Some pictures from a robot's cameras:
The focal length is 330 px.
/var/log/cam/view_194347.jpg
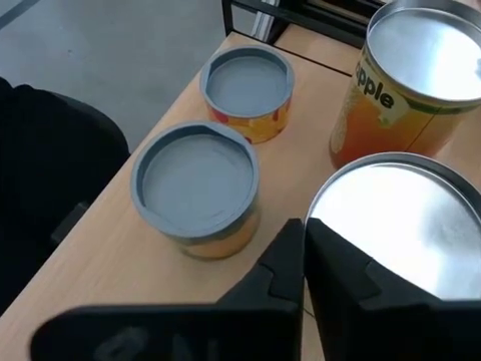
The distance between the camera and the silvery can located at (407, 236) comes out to 129 mm.
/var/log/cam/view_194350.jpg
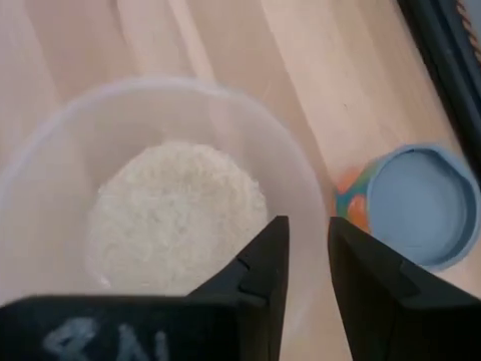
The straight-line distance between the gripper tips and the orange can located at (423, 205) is 88 mm.
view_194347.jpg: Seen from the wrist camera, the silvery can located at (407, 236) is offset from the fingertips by 41 mm right.
